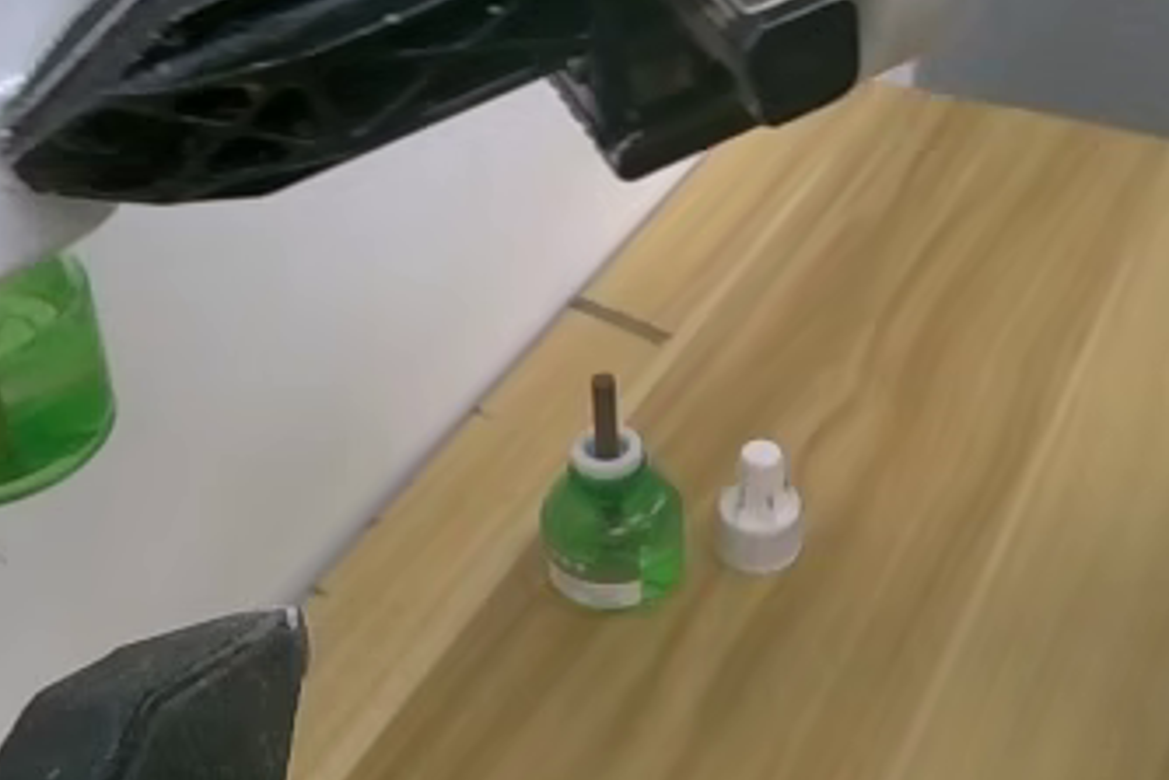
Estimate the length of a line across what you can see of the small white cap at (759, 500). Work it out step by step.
True size ≈ 4.5 cm
Endpoints: (759, 438), (759, 575)
Apparent size = 575 - 438 = 137 px
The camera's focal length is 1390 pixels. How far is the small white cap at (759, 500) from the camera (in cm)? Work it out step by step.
Distance = focal length × true size / apparent size = 1390 × 4.5 / 137 = 45.7 cm
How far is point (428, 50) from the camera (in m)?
0.17
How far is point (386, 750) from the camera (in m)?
0.40
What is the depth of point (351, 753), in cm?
40.0
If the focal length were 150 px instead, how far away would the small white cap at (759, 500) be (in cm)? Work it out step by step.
Distance = focal length × true size / apparent size = 150 × 4.5 / 137 = 4.9 cm
